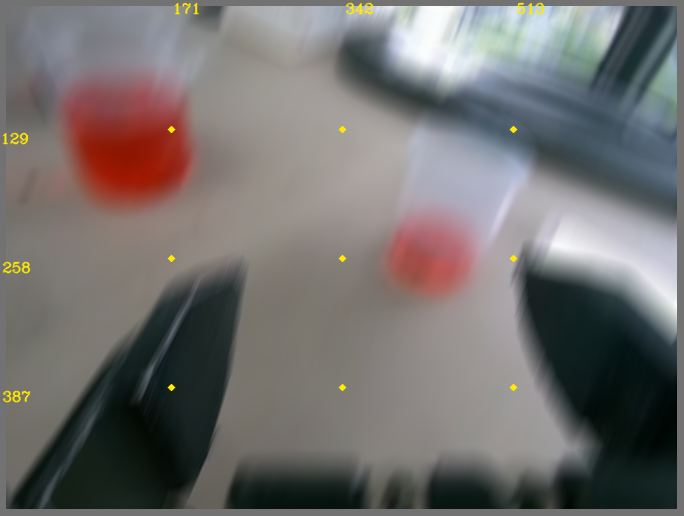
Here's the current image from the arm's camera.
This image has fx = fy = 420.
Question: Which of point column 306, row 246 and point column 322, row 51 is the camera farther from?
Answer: That's point column 322, row 51.

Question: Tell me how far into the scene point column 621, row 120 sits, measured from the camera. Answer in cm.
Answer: 41.0 centimetres, roughly.

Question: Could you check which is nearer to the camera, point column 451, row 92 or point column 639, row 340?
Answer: Pretty sure it's point column 639, row 340.

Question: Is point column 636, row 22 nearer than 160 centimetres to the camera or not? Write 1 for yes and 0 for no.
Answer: 1

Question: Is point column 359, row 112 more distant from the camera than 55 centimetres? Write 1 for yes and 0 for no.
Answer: 0

